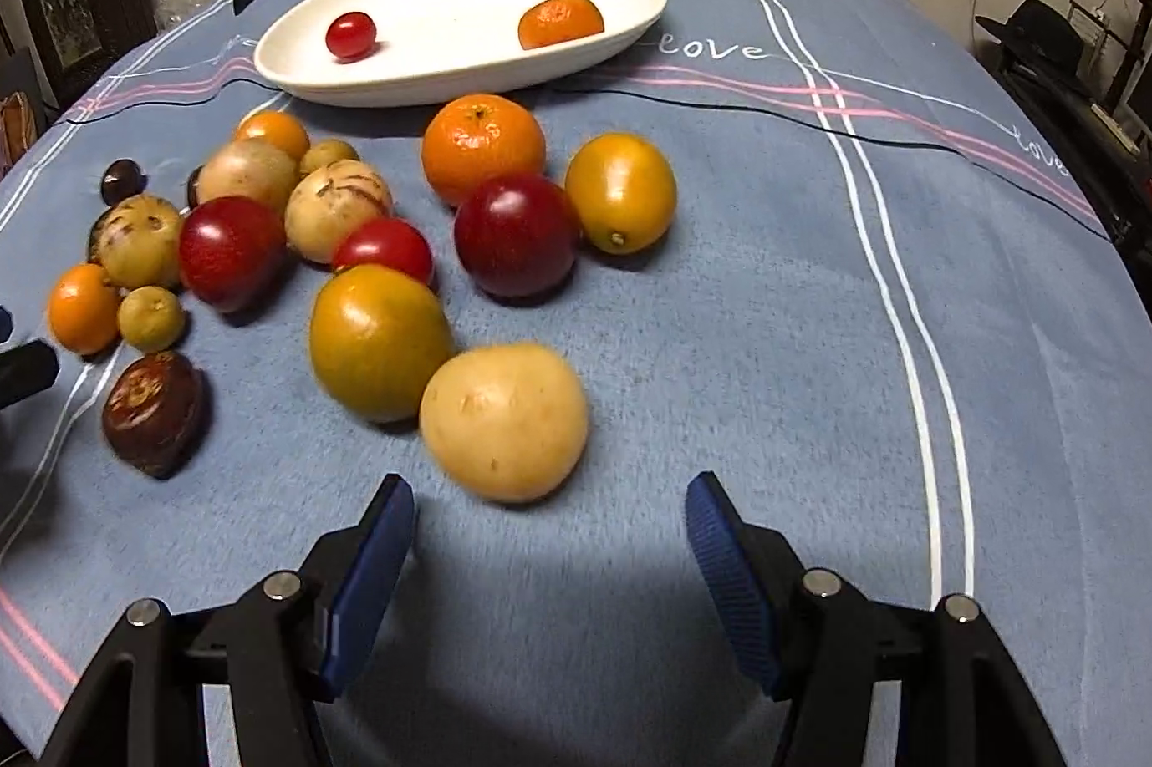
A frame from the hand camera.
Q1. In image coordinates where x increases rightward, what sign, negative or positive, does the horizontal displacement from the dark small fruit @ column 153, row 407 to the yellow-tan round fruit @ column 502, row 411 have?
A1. Positive

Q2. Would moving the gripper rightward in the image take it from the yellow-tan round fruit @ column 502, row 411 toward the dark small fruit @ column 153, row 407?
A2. No

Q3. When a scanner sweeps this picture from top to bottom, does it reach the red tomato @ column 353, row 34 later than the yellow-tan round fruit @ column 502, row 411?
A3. No

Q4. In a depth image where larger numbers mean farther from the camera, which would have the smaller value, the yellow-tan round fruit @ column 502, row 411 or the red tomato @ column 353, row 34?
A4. The yellow-tan round fruit

